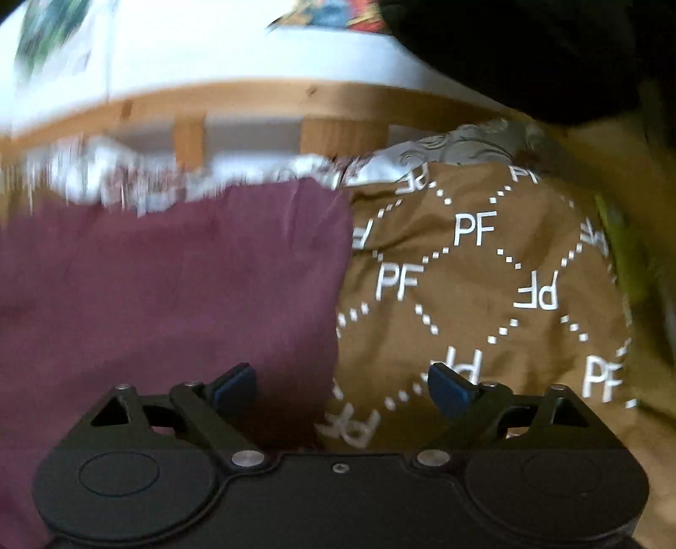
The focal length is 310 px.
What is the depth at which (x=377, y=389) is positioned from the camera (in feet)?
0.60

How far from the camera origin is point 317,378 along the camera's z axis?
0.620 ft

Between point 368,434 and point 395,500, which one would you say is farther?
point 368,434

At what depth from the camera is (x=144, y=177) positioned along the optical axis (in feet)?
1.21

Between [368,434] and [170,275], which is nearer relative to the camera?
[368,434]

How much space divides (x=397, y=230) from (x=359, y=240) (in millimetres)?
31

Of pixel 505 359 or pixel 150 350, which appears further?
pixel 150 350

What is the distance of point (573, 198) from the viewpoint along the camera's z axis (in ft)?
0.63

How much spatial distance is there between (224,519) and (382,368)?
0.16 meters

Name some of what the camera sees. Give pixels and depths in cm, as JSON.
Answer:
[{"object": "wooden bed rail", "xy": [262, 99], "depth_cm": 35.4}]

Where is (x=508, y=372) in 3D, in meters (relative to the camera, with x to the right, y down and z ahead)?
(0.097, 0.047, 0.162)

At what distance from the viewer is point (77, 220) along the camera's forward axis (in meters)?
0.27

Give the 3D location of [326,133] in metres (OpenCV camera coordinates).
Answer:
(-0.021, -0.212, 0.388)

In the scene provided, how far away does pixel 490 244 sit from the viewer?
0.21m

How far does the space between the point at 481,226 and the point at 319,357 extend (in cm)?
14.7

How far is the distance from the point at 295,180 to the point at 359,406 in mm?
203

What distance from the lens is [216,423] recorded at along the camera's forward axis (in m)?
0.07

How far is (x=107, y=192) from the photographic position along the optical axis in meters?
0.34
